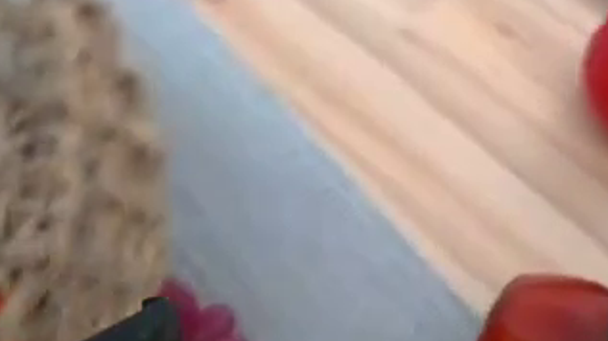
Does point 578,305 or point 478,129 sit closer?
point 578,305

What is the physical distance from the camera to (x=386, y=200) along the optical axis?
32.1 centimetres

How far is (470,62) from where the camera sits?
35.7 cm

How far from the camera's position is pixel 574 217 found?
30.4 centimetres

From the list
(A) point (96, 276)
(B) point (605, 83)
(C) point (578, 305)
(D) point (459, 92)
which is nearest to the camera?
(A) point (96, 276)

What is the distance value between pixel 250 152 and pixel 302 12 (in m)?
0.101

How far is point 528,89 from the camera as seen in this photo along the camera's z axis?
0.344 metres

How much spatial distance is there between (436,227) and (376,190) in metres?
0.037

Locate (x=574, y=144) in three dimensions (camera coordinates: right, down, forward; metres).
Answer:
(0.145, -0.014, 0.324)

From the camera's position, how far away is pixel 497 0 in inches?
14.83

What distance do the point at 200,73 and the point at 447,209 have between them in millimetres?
164

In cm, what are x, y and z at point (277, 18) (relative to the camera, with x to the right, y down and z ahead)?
(-1.5, -9.2, 38.7)

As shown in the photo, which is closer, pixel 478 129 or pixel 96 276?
pixel 96 276

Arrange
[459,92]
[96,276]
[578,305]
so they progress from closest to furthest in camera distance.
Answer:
[96,276], [578,305], [459,92]

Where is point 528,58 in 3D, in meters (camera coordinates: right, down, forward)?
(0.130, -0.064, 0.354)

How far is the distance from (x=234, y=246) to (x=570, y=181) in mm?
177

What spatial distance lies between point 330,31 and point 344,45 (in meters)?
0.013

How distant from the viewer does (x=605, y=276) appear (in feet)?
0.944

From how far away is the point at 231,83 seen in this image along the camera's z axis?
0.367 metres

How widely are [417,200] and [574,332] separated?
0.392 ft

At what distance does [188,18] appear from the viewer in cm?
39.4

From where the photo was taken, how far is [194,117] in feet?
1.174

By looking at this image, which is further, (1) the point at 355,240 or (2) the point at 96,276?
(1) the point at 355,240
